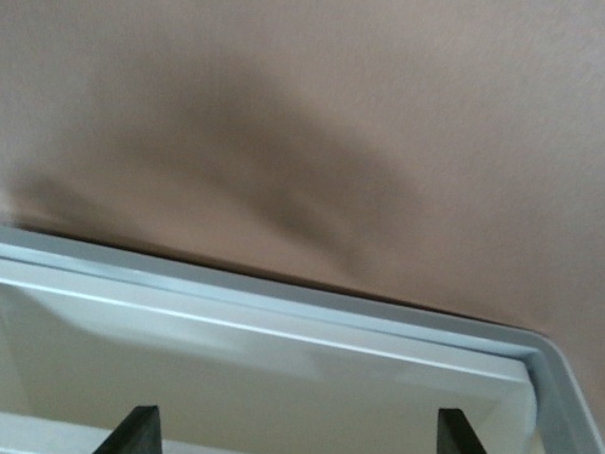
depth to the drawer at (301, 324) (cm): 20
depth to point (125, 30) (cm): 17
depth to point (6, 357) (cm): 23
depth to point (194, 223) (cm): 21
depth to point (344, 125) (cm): 17
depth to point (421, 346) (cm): 21
